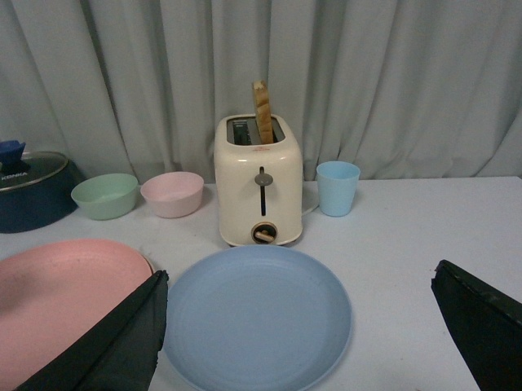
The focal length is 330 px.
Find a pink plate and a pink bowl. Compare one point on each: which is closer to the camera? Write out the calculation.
Pink plate: pixel (60, 287), depth ≈ 45.1 cm
Pink bowl: pixel (180, 187), depth ≈ 66.6 cm
Comparison: 45.1 < 66.6
Closer to the camera: pink plate
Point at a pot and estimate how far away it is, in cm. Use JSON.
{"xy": [38, 181], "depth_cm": 55.6}
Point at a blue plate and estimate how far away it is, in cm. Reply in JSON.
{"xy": [259, 314], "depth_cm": 40.3}
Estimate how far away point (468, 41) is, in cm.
54.6
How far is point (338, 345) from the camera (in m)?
0.350
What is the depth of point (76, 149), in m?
0.649
